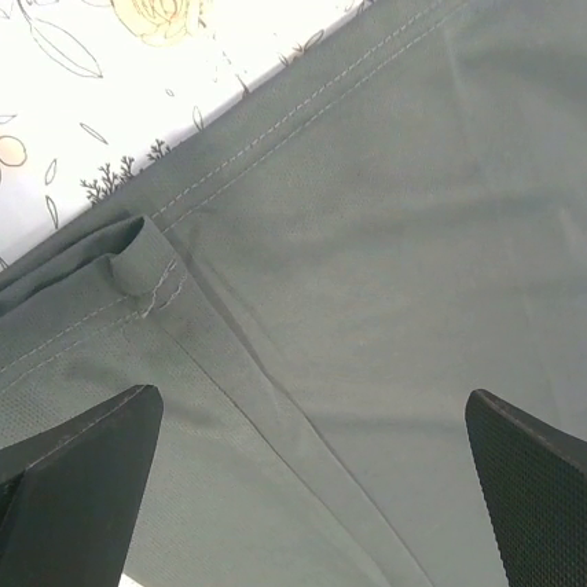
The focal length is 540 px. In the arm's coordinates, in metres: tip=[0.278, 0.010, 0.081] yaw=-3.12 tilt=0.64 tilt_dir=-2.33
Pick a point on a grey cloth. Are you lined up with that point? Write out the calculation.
Grey cloth: at (439, 213)
Going straight down, the gripper lands at: (228, 316)
Offset right in the picture ≈ 0.093 m
Offset up in the picture ≈ 0.030 m
Picture right, in the arm's axes = (cos(yaw), sin(yaw)) = (cos(-3.12), sin(-3.12)) = (-1.000, -0.022)
Picture up, in the arm's axes = (-sin(yaw), cos(yaw)) = (0.022, -1.000)
Move = offset right × picture right + offset up × picture up = 0.093 × (-1.000, -0.022) + 0.030 × (0.022, -1.000) = (-0.092, -0.032) m
Goal = tip + move = (0.278, 0.010) + (-0.092, -0.032) = (0.186, -0.022) m
Distance to move = √((-0.092)² + (-0.032)²) = 0.097 m
Lined up (within 0.02 m)? 0.097 ≥ 0.02, so no
